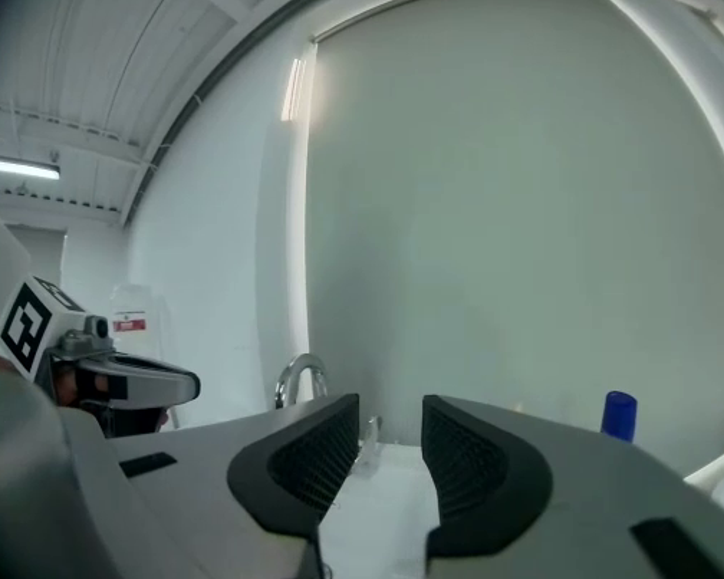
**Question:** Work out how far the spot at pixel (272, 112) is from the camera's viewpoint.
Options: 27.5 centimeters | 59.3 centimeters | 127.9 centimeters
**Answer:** 59.3 centimeters

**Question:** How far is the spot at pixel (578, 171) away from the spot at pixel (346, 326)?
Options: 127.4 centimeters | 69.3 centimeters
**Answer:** 69.3 centimeters

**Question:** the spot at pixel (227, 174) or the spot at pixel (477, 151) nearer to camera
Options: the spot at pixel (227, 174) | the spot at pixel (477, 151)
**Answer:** the spot at pixel (477, 151)

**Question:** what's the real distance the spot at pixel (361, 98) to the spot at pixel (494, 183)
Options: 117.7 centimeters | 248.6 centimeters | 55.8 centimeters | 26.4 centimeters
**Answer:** 55.8 centimeters

